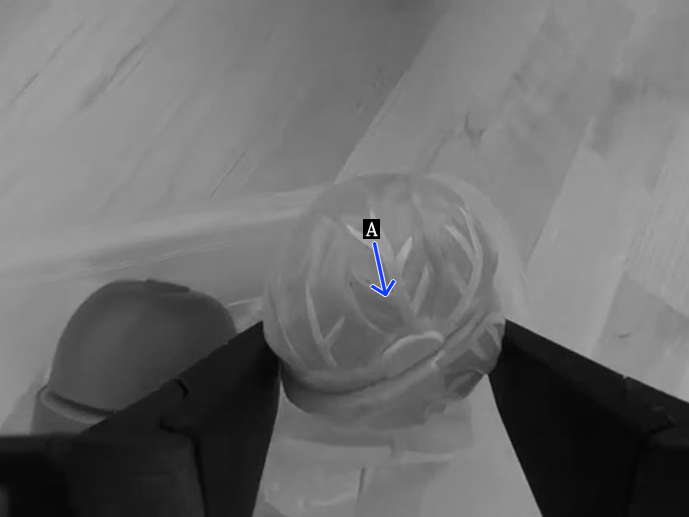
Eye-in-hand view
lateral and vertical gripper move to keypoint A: 0.1 in to the left / 0.9 in up
